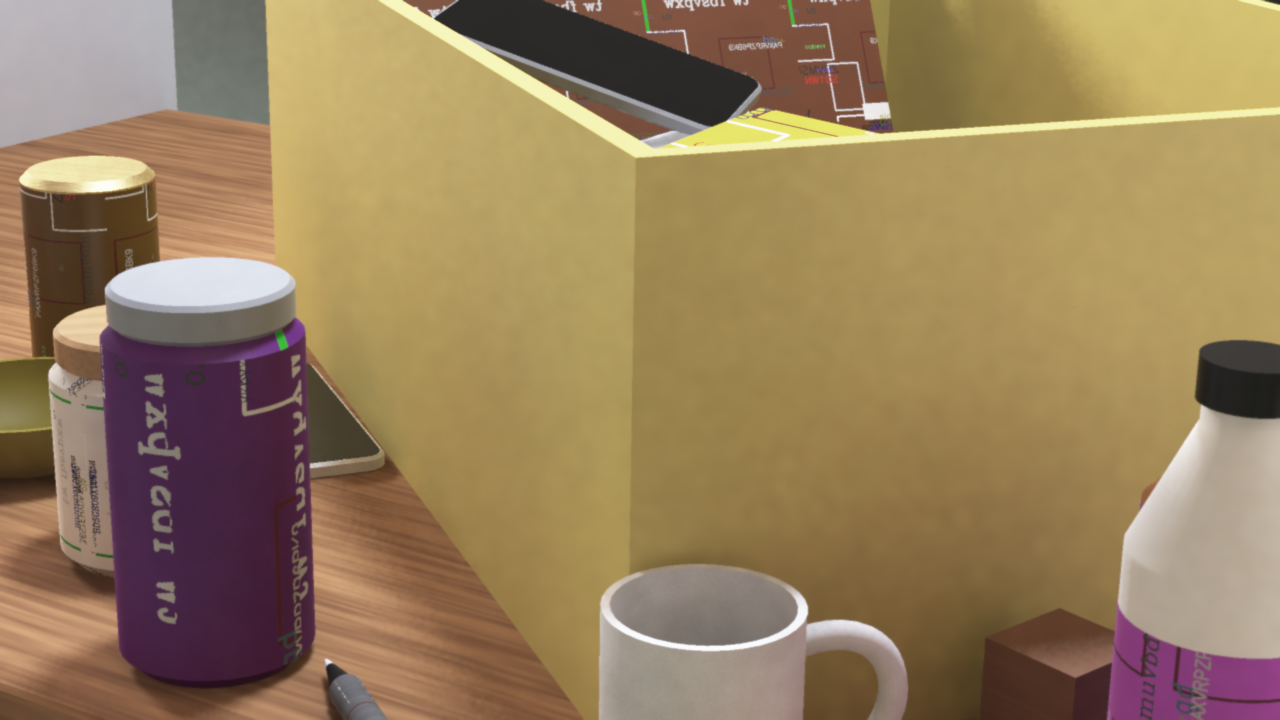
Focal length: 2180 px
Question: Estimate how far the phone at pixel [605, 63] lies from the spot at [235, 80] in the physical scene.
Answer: Around 322.5 centimetres

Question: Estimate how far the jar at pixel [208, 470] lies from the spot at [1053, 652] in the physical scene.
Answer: Around 30.6 centimetres

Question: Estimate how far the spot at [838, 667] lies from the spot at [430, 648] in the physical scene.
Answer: Around 17.1 centimetres

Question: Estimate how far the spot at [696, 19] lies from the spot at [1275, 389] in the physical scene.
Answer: Around 68.3 centimetres

